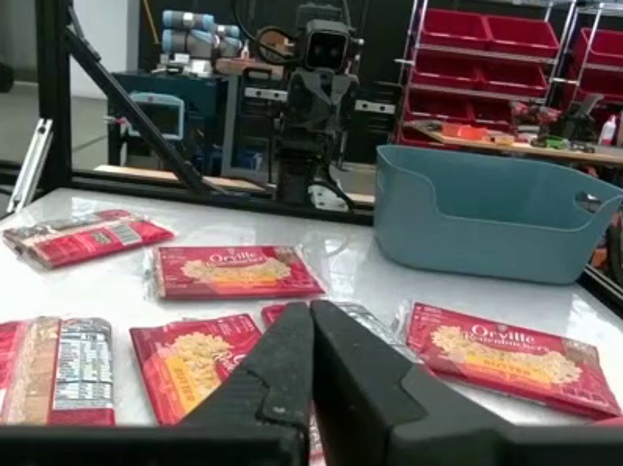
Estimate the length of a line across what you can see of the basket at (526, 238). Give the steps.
Real size ≈ 25.2 cm
Edges: (376, 202), (605, 229)
Size in the image = sqrt((605 - 376)^2 + (229 - 202)^2) = 231 px
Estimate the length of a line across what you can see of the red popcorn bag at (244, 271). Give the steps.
Real size ≈ 16.0 cm
Edges: (155, 273), (309, 270)
Size in the image = sqrt((309 - 155)^2 + (273 - 270)^2) = 154 px
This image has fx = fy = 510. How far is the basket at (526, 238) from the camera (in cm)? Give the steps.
Depth = focal length * real size / size in the image = 510 * 25.2 / 231 = 55.6 cm
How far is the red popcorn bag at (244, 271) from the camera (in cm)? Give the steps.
Depth = focal length * real size / size in the image = 510 * 16.0 / 154 = 53.0 cm
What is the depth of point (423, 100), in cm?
374.5
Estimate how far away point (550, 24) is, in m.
3.887
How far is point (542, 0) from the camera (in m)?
3.884
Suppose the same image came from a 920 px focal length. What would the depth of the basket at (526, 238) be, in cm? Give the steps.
Depth = focal length * real size / size in the image = 920 * 25.2 / 231 = 100.4 cm
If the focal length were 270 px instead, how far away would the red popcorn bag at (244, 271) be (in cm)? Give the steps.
Depth = focal length * real size / size in the image = 270 * 16.0 / 154 = 28.1 cm
